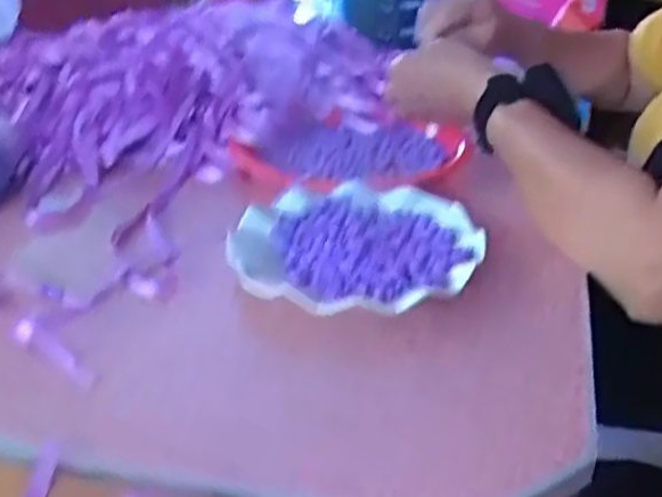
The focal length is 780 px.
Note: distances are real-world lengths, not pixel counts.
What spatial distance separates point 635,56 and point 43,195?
2.353ft

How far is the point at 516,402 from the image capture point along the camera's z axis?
48.6 centimetres

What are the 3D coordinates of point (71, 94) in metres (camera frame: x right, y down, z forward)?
(-0.279, -0.166, 0.850)

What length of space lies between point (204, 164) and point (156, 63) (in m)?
0.128

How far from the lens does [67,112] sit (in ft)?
2.652

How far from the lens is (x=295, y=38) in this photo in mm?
936

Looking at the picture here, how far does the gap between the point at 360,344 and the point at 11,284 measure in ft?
0.867

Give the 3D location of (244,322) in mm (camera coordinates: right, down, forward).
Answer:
(-56, 47, 508)

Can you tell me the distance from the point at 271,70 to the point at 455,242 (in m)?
0.442

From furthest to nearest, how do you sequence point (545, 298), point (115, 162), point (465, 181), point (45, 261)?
point (115, 162) > point (465, 181) > point (45, 261) > point (545, 298)

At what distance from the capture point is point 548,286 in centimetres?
54.2

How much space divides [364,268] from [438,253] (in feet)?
0.180

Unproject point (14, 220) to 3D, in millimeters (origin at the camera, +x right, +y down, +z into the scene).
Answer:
(-264, -23, 663)

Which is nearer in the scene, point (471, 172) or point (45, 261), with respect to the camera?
point (45, 261)

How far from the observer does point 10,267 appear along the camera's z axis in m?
0.588

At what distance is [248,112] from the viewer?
795 mm

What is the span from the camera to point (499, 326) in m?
0.514

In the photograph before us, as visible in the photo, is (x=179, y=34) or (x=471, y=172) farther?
(x=179, y=34)

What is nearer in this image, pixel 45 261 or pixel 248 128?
pixel 45 261

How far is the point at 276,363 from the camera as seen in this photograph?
506 millimetres

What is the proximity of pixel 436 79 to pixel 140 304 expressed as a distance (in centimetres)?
35.1

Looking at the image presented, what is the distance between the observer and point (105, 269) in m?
0.631

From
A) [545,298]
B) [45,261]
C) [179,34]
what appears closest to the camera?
[545,298]
